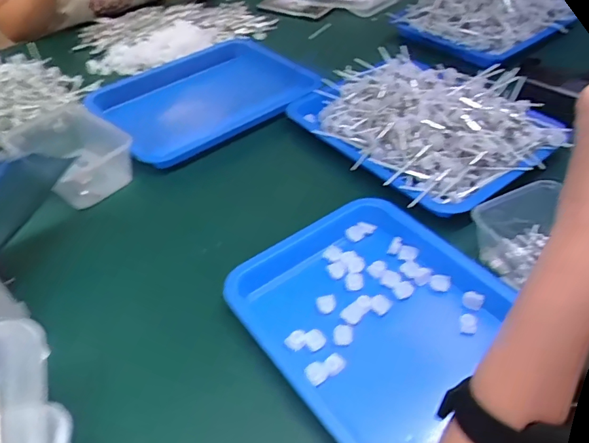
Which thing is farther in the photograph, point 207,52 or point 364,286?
point 207,52

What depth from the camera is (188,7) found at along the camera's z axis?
1.062 m

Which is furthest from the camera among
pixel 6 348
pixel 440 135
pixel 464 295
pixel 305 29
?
pixel 305 29

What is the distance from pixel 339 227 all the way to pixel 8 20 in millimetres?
995

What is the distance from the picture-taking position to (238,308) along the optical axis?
1.536 feet

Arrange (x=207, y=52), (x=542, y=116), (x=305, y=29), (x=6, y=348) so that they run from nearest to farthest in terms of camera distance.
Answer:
(x=6, y=348) → (x=542, y=116) → (x=207, y=52) → (x=305, y=29)

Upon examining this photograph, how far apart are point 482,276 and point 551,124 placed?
0.998 ft

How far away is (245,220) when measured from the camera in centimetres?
75.0

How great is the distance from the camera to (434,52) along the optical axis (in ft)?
2.949

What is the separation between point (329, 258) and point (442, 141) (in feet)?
0.726

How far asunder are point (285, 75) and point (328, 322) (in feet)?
1.671

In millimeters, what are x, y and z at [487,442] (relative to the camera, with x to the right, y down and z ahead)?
(105, 120, 259)

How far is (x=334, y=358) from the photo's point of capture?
44.5 centimetres

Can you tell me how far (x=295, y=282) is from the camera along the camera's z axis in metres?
0.503

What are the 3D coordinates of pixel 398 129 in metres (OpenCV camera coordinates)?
(0.135, -0.119, 0.618)

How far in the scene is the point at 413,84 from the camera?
0.662 m

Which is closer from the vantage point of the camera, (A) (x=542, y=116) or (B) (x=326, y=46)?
(A) (x=542, y=116)

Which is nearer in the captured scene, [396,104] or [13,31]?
[396,104]

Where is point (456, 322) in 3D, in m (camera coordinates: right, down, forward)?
(0.160, 0.099, 0.469)

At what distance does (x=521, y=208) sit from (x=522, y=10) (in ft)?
1.819

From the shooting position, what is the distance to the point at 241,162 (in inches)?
28.12

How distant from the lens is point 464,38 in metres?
0.880

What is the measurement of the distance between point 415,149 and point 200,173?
311 millimetres
